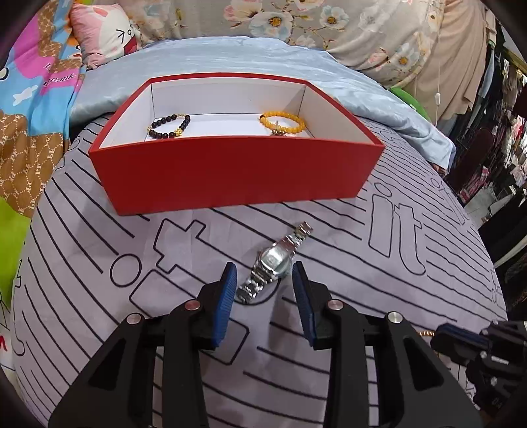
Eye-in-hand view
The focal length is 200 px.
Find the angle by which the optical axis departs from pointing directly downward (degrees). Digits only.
38

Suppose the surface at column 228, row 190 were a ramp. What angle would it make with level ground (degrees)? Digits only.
90

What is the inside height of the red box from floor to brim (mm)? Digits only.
63

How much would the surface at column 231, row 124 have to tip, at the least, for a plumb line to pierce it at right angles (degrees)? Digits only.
1

